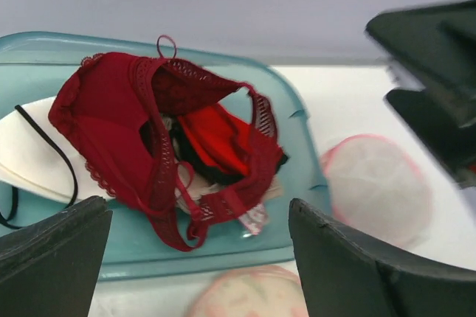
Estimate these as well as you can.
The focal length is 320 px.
Looking down the gripper's axis, how far ahead of the tips is the bra at (123, 88)?
Answer: 5.2in
Q: lateral offset of the bra at (123, 88) from the end effector's fingertips.
Answer: Left: 2.6in
